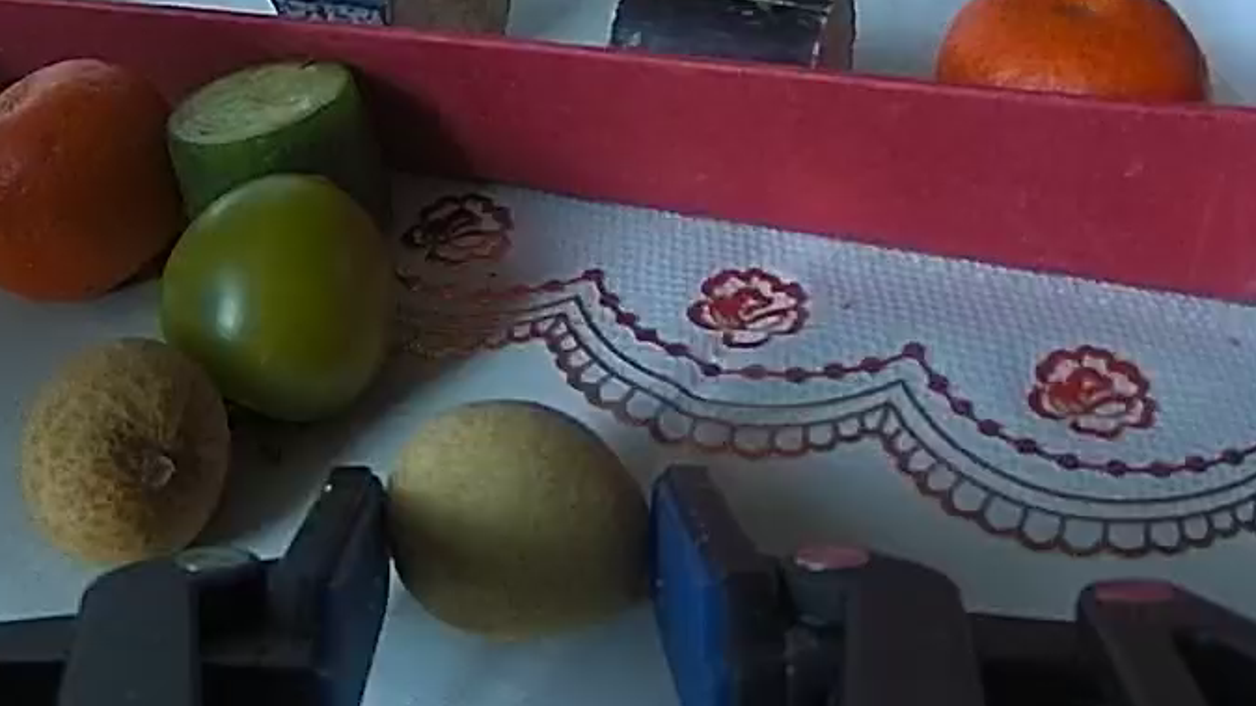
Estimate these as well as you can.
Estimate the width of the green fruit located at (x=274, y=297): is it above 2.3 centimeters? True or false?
true
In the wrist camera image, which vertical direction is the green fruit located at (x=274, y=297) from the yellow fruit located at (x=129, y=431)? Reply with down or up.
up
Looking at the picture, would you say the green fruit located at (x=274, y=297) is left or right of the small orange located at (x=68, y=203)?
right
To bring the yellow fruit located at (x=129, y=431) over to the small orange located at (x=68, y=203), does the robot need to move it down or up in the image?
up
